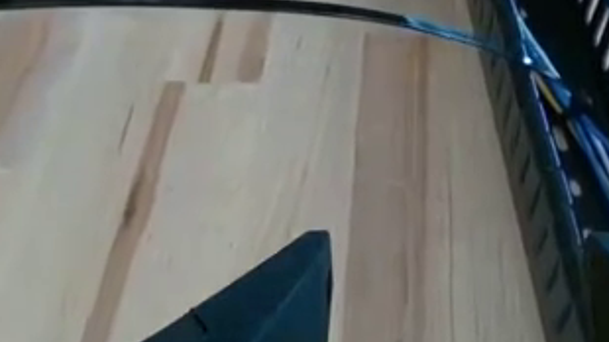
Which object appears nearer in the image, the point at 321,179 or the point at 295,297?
the point at 295,297

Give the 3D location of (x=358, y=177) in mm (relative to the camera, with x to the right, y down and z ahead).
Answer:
(22, 3, 257)

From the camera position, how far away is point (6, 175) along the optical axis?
10.78 inches

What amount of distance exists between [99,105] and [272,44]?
0.079 m

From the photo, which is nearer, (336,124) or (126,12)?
(336,124)

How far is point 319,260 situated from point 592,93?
0.220 meters

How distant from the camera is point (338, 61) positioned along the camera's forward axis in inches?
11.48

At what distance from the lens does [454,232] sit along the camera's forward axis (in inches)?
9.42

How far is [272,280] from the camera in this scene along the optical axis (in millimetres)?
84

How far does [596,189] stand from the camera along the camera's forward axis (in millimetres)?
241

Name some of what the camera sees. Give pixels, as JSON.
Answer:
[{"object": "thin dark strand", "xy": [69, 4]}, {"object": "cables", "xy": [584, 122]}]

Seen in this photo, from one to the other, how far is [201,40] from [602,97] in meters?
0.185

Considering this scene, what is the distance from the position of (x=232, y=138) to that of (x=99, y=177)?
0.054 meters

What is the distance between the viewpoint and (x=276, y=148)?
269 mm

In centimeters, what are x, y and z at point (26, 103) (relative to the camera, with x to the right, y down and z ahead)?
(-11.7, -2.9, 29.4)

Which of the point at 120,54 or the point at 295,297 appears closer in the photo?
the point at 295,297

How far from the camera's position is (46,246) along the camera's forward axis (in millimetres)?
254

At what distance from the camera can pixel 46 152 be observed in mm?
278
